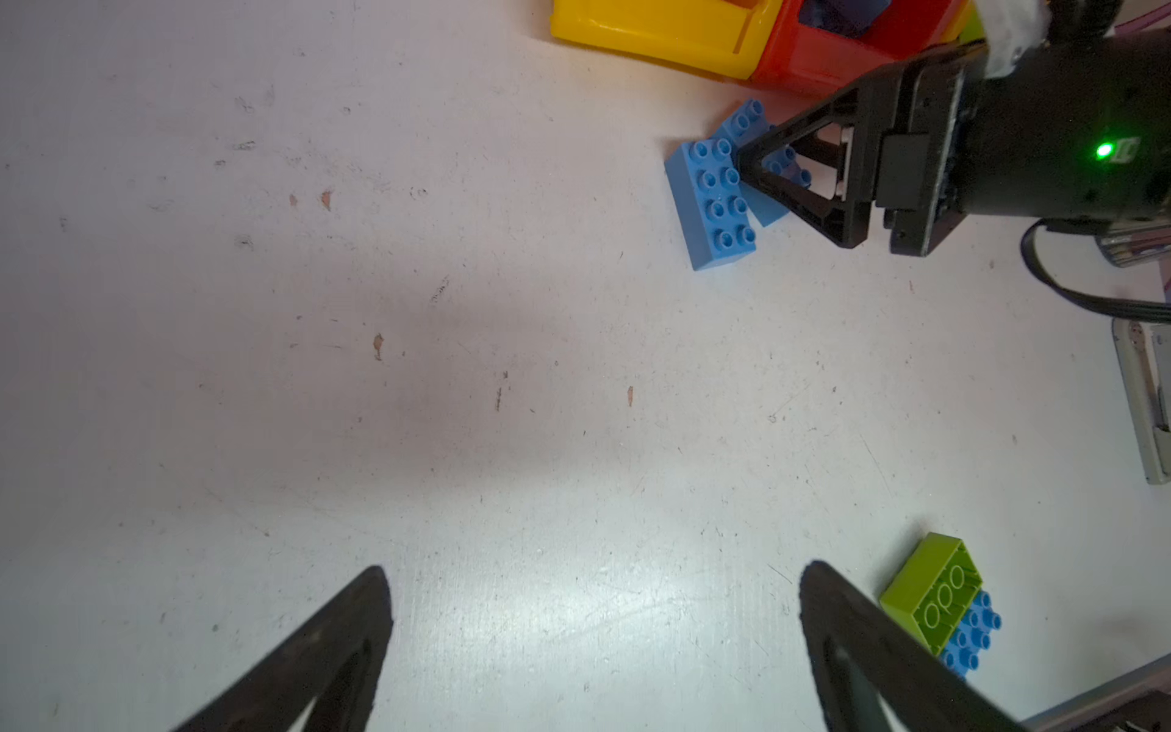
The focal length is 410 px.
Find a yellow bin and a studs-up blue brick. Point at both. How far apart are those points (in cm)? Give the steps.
Yellow bin: at (705, 34), depth ≈ 21.9 cm
Studs-up blue brick: at (701, 174), depth ≈ 22.5 cm
Gap across the image ≈ 6.7 cm
Depth gap = 22.5 − 21.9 = 0.6 cm
Total distance = √(gap across the image² + depth gap²) = √(6.7² + 0.6²) = 6.7 cm
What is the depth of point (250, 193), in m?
0.169
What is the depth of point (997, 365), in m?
0.329
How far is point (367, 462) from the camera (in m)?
0.172
